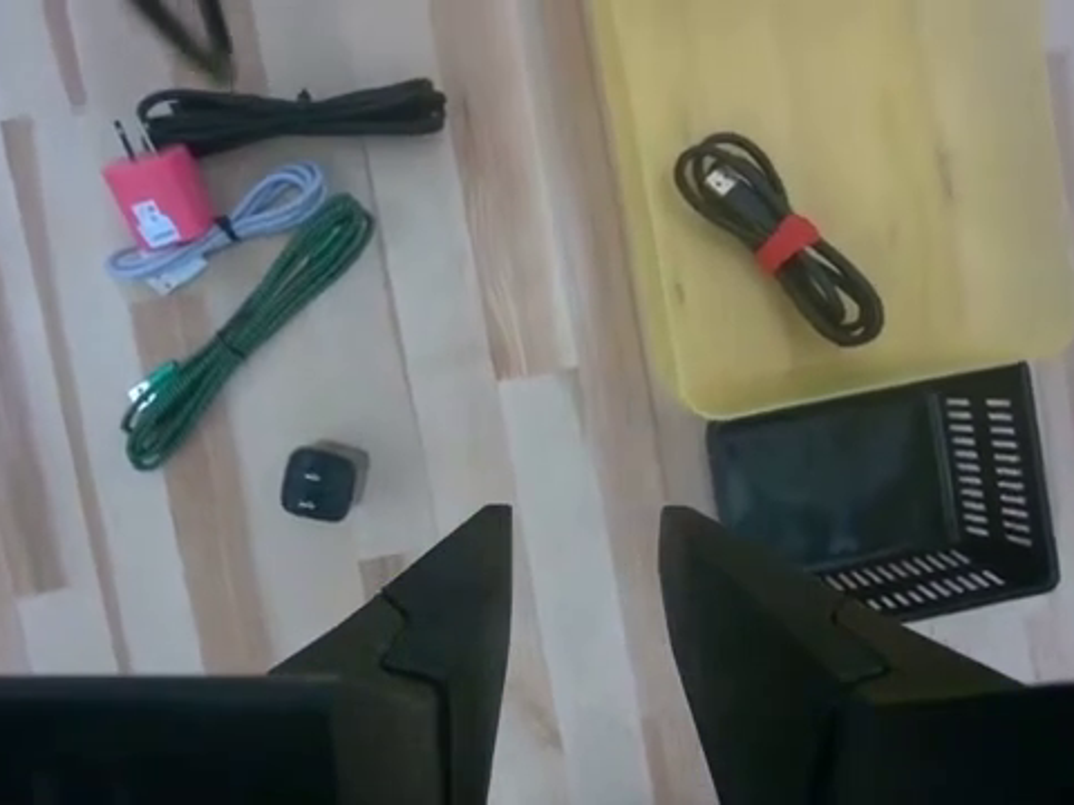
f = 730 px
Quick check: width of the tiny black cube at (323, 484)?

3.6 cm

From the camera, how far is the yellow bin at (920, 135)?

38.0 cm

What is the true 3D distance from the yellow bin at (920, 135) to the tiny black cube at (323, 484)?

35.4 cm

Give me the depth of the tiny black cube at (323, 484).

33.4 cm

